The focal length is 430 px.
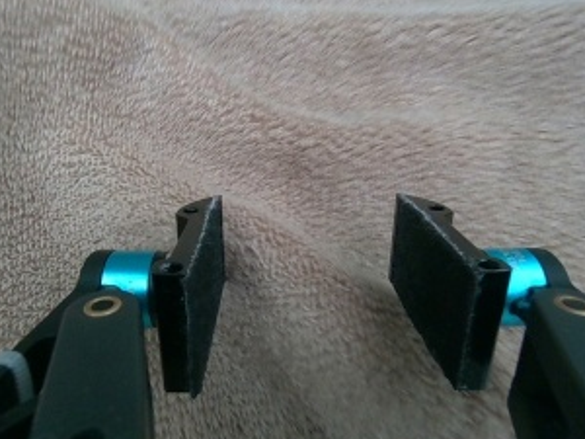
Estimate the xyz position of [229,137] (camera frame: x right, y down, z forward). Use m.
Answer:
(-0.023, -0.030, 0.151)

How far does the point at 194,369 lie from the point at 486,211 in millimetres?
127

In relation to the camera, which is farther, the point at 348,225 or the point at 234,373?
the point at 348,225

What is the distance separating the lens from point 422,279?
0.092m

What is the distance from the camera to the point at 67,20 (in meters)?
0.169

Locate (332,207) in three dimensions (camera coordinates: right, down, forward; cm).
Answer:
(1.5, -0.4, 16.0)

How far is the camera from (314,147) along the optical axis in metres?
0.161

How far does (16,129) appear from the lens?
0.513 ft

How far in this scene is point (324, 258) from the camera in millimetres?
146

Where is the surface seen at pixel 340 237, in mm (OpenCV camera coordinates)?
(17, 6, 155)

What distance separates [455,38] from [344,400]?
14.5cm

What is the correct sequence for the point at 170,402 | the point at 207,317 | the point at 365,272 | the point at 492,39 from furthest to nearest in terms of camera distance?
the point at 492,39 → the point at 365,272 → the point at 170,402 → the point at 207,317

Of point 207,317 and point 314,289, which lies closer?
point 207,317

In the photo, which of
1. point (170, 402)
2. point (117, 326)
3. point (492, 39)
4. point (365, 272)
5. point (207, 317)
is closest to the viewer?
point (117, 326)

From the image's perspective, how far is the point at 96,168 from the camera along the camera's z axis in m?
0.155

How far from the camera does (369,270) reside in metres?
0.144

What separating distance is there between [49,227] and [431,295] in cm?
13.0

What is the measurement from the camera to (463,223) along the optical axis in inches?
6.22

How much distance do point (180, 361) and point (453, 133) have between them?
0.138m

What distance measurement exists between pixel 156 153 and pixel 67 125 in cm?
3.8

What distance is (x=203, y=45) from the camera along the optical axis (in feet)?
0.542

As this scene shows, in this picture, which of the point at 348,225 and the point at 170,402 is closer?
the point at 170,402

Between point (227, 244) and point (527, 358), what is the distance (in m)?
0.092
